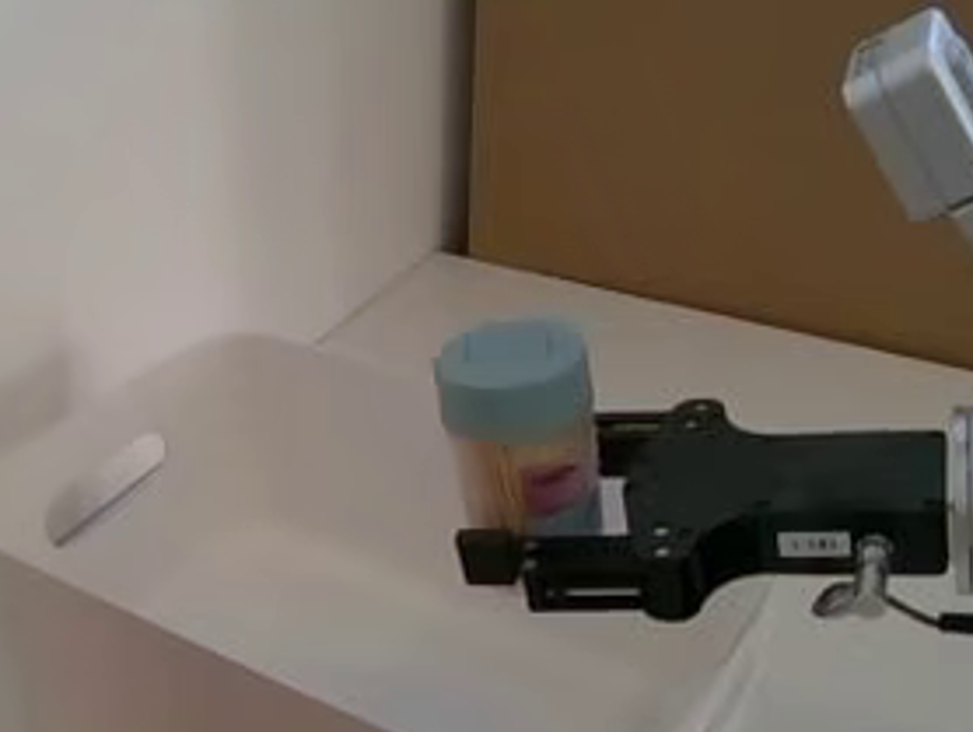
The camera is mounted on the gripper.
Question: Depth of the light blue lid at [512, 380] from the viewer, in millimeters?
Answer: 427

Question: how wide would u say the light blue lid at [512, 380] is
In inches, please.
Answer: 2

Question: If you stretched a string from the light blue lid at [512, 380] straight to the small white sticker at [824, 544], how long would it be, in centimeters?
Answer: 10

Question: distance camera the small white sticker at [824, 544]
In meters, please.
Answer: 0.41

